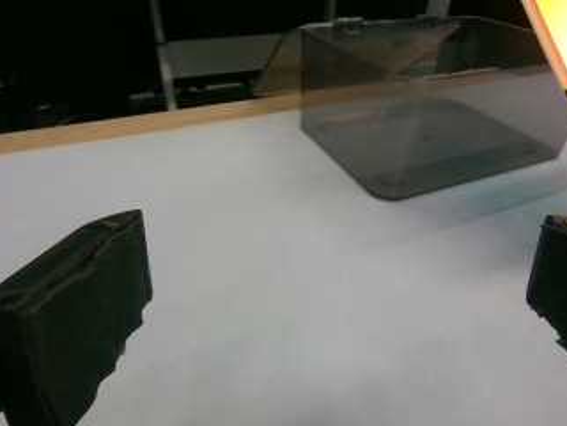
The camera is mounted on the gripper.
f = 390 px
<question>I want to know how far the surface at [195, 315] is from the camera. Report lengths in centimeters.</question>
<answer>21.6 centimeters</answer>
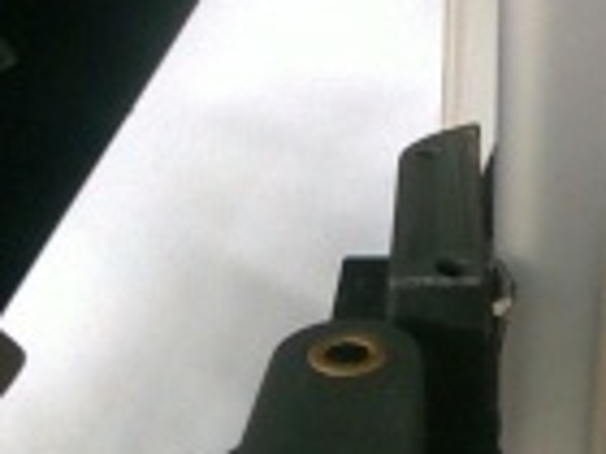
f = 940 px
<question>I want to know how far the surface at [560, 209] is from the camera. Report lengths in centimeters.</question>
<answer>7.6 centimeters</answer>
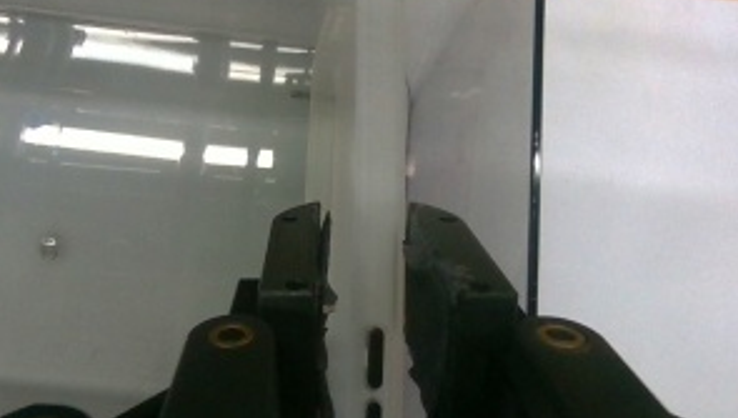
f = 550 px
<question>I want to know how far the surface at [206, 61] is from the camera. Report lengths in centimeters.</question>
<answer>18.9 centimeters</answer>
